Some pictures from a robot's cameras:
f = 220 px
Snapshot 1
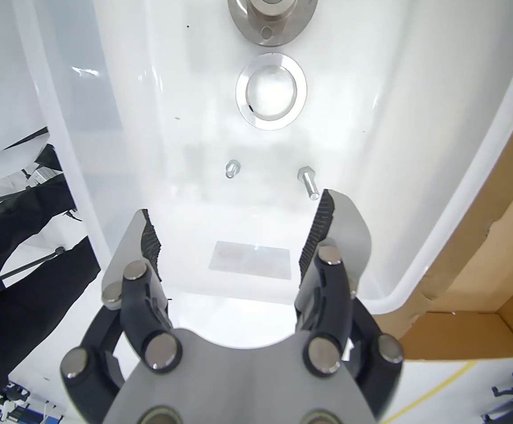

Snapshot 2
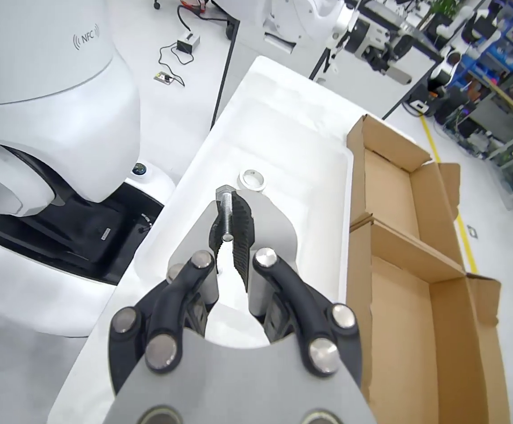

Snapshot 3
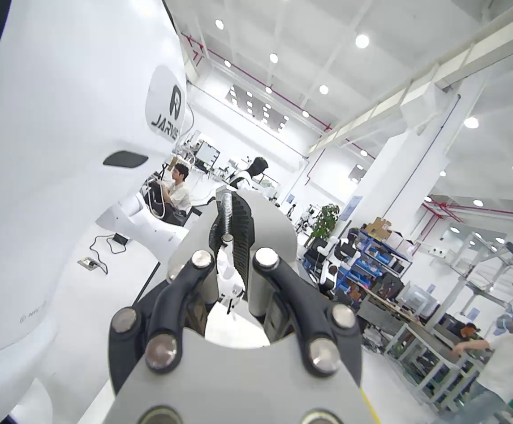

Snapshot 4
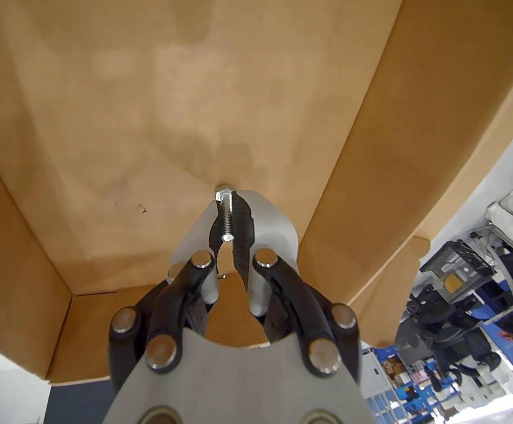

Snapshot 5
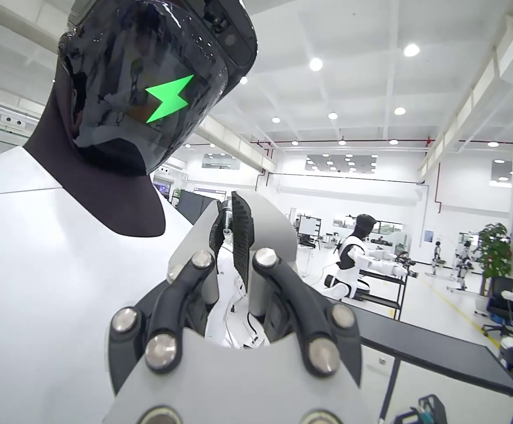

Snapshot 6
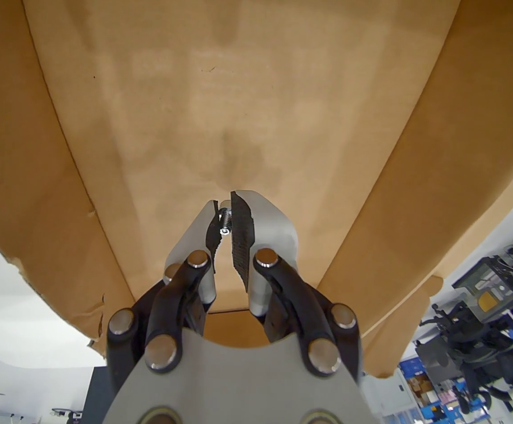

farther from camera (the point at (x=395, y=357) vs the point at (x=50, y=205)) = the point at (x=395, y=357)
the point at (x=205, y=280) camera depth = 8.5 centimeters
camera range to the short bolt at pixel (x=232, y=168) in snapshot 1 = 18.9 centimeters
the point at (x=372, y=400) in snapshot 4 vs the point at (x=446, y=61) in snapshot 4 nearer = the point at (x=446, y=61) in snapshot 4
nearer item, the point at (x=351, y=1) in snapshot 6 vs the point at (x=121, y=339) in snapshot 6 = the point at (x=121, y=339) in snapshot 6
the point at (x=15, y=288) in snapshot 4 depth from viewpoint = 10.6 centimeters
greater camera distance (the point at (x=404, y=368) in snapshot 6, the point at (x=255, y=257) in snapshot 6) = the point at (x=404, y=368) in snapshot 6
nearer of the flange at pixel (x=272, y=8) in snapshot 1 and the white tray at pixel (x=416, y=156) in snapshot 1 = the flange
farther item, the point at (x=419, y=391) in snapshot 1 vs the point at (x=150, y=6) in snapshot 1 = the point at (x=419, y=391) in snapshot 1
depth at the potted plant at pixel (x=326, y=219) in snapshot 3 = 534.0 centimeters
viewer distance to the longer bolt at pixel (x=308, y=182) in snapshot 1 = 19.5 centimeters
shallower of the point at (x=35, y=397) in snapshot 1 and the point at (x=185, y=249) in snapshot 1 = the point at (x=185, y=249) in snapshot 1
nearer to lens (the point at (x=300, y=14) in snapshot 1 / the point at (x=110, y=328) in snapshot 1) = the point at (x=110, y=328) in snapshot 1
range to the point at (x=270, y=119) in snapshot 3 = 776.3 centimeters
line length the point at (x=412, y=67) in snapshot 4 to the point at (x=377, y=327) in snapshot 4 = 21.1 centimeters
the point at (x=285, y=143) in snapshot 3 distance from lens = 778.5 centimeters
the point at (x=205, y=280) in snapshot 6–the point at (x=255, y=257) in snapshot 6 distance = 2.1 centimeters
